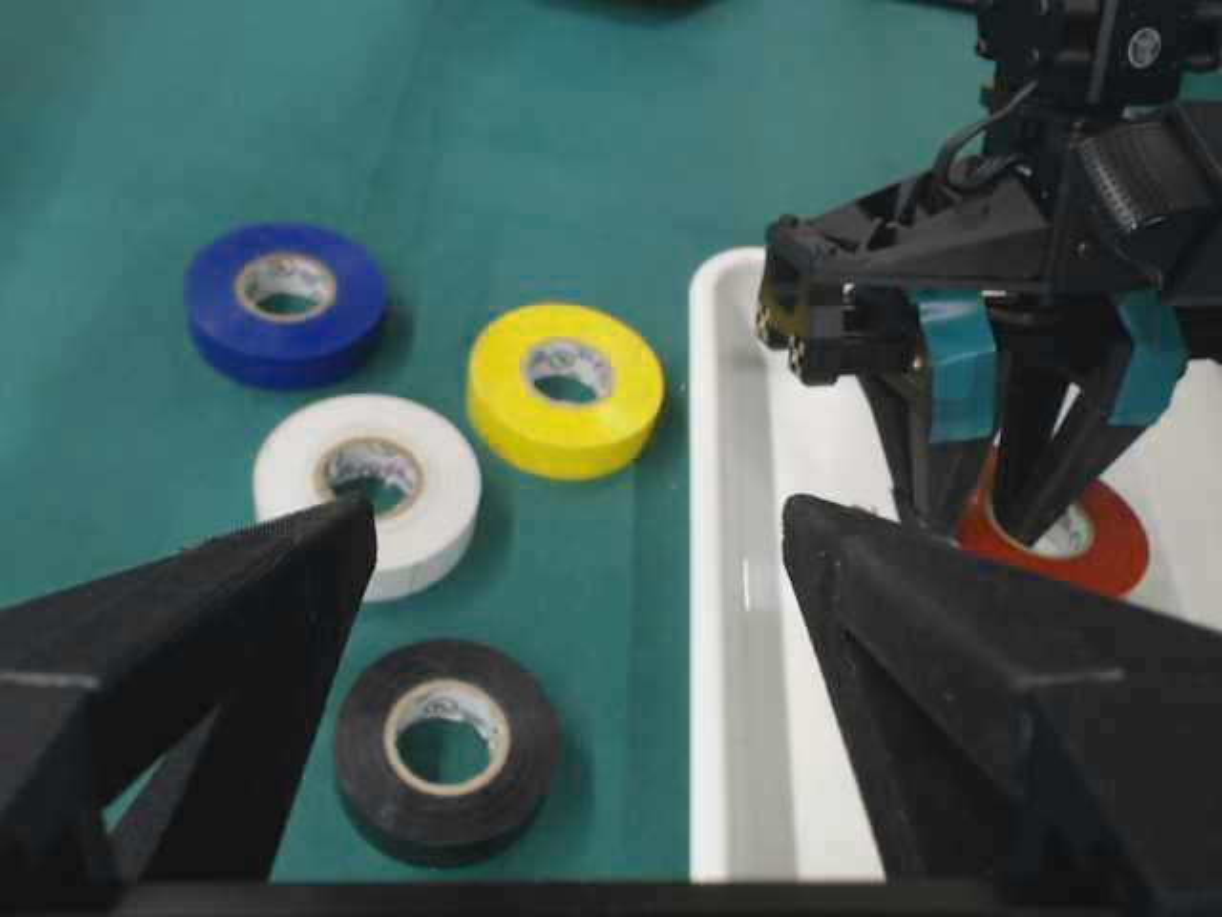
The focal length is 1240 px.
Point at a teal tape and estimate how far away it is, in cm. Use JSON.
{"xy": [957, 329], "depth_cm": 33.4}
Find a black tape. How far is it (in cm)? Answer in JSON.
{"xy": [417, 826], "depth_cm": 34.1}
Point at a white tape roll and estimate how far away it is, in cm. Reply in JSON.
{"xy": [340, 440], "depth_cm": 42.2}
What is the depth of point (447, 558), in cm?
40.9
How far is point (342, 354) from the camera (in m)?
0.452
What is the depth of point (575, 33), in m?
0.633
